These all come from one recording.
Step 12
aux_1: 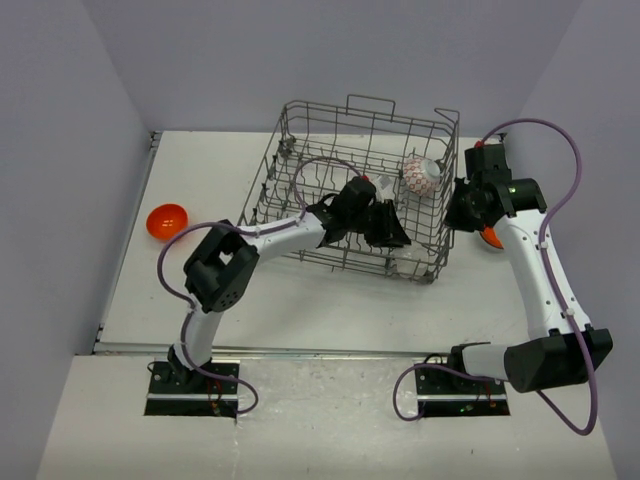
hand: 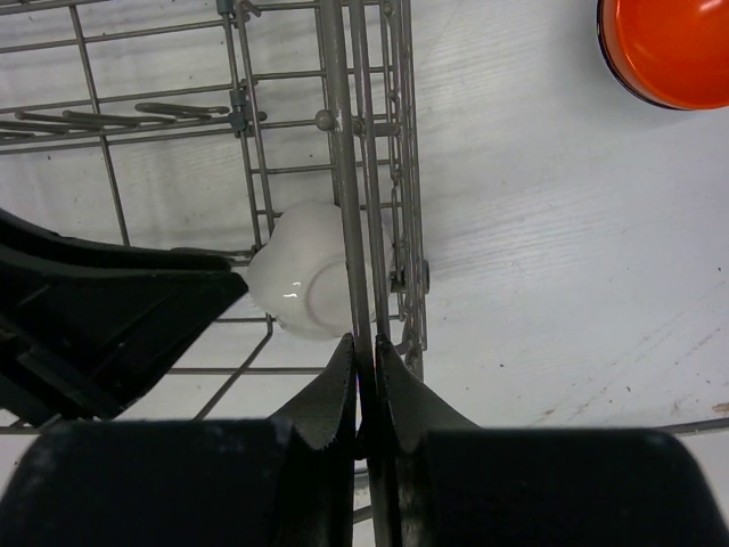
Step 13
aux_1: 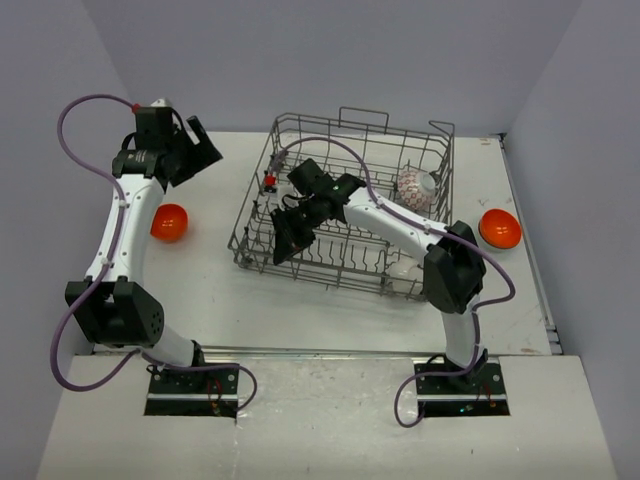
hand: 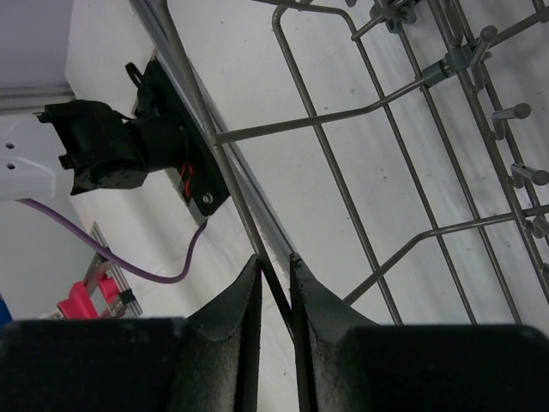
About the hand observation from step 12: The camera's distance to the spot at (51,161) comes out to 14.4 inches.
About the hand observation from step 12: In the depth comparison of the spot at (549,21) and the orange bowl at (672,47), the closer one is the orange bowl at (672,47).
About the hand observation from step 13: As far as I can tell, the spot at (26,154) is 11.1 inches from the camera.
